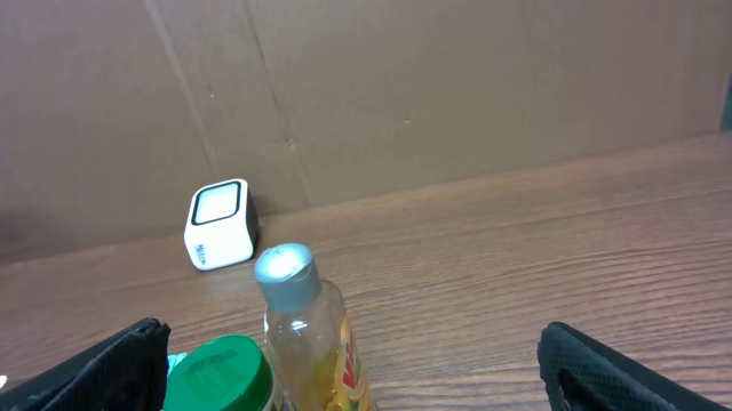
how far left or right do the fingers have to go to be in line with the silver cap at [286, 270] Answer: My estimate is 3.8 cm to the left.
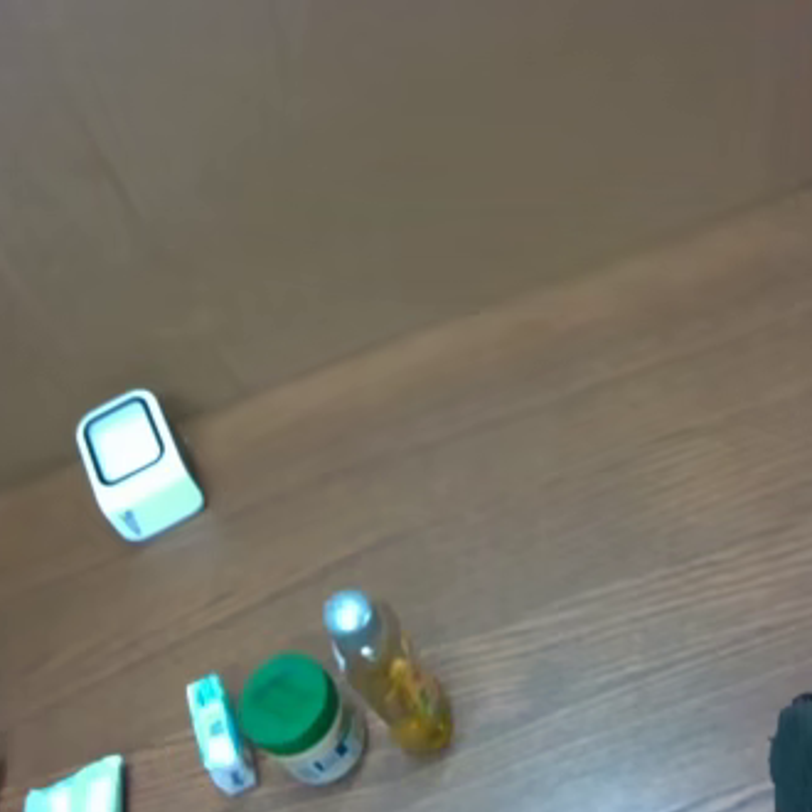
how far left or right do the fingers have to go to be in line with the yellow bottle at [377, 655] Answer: My estimate is 1.2 cm to the left.
